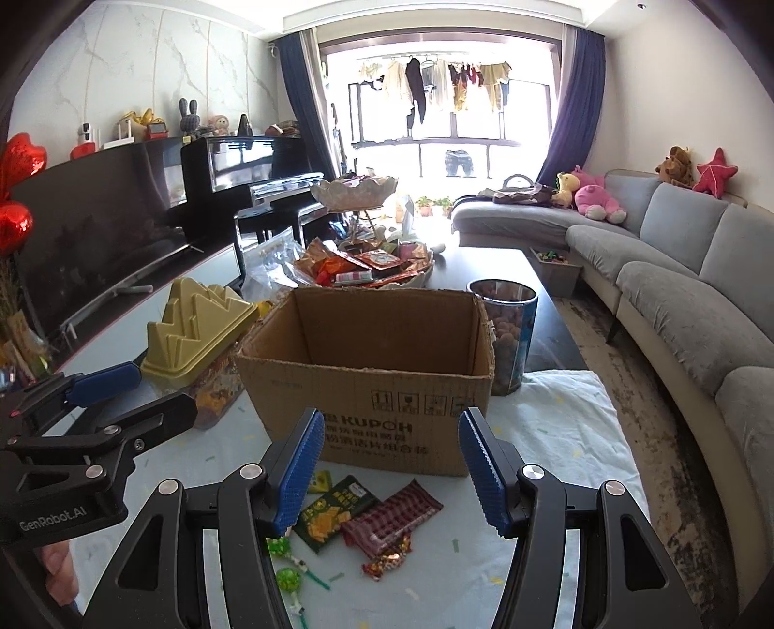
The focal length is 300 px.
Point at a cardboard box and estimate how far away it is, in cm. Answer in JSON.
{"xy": [404, 335], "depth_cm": 37.4}
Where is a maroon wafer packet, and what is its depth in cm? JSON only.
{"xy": [377, 529], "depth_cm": 22.9}
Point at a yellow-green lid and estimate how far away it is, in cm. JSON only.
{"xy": [202, 320], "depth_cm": 36.2}
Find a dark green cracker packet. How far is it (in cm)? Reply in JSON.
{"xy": [320, 520], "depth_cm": 24.3}
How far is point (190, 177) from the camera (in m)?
1.36
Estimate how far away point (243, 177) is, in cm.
170.7
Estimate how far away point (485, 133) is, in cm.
317.1
